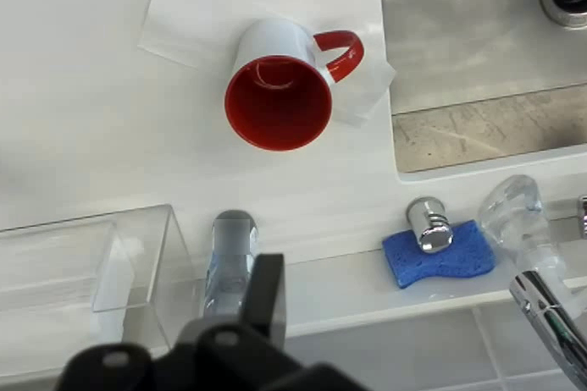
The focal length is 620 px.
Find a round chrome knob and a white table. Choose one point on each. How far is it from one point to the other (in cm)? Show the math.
Round chrome knob: at (429, 223), depth ≈ 68.8 cm
White table: at (21, 0), depth ≈ 54.4 cm
Difference across the image ≈ 42.8 cm
Depth difference = 68.8 − 54.4 = 14.4 cm
Straight-line distance = √(difference across the image² + depth difference²) = √(42.8² + 14.4²) = 45.2 cm
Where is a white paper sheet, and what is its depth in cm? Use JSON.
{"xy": [185, 15], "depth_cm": 56.7}
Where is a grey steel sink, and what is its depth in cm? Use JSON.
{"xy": [495, 50], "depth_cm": 82.8}
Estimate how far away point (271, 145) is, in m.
0.53
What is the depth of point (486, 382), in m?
0.63
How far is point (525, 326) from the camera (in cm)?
66.8
